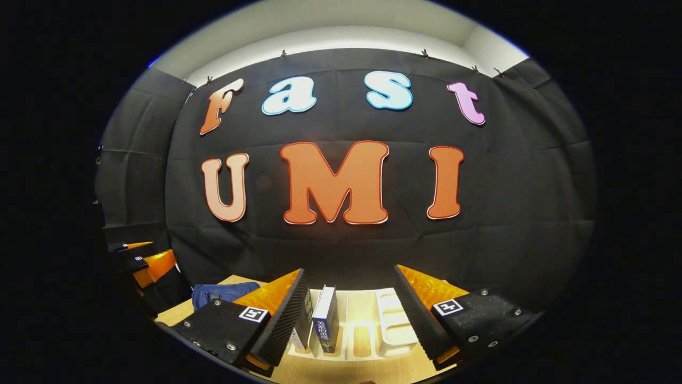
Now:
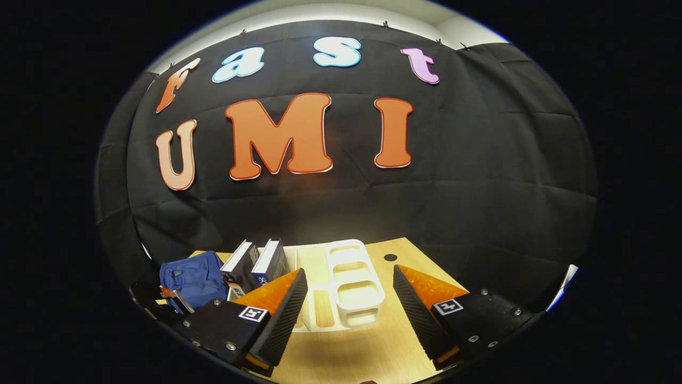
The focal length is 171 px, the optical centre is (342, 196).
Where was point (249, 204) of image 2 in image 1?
[300, 246]
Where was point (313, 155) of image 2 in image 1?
[369, 207]
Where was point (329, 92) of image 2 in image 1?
[386, 139]
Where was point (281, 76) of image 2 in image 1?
[336, 116]
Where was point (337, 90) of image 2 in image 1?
[393, 137]
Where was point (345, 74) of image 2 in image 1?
[400, 118]
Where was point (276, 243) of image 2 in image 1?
[331, 289]
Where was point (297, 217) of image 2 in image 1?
[347, 262]
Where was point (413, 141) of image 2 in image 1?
[463, 190]
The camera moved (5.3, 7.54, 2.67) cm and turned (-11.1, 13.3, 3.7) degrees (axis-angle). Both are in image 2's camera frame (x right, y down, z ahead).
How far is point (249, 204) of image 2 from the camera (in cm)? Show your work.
Match in image 1: (300, 246)
Lens distortion: too large to triangulate
Depth ≈ 54.1 cm
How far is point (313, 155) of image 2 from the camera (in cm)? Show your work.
Match in image 1: (369, 207)
Lens distortion: too large to triangulate
Depth ≈ 52.7 cm
